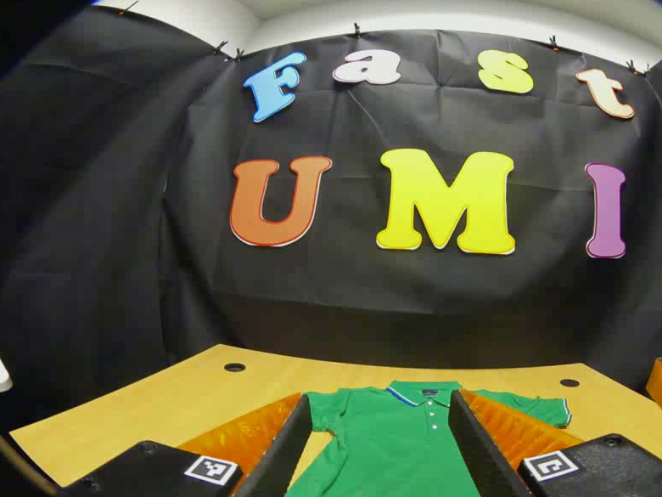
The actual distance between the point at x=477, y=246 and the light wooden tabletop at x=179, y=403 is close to 77.2 cm.
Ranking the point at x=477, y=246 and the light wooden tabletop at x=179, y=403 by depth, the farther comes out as the point at x=477, y=246.
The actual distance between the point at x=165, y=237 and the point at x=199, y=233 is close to 15.1 cm.
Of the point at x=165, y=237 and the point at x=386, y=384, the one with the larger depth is the point at x=165, y=237.
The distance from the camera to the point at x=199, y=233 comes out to 75.8 cm.
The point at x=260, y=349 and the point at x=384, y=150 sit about 71.7 cm from each other.
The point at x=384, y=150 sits 69.5 cm from the camera.
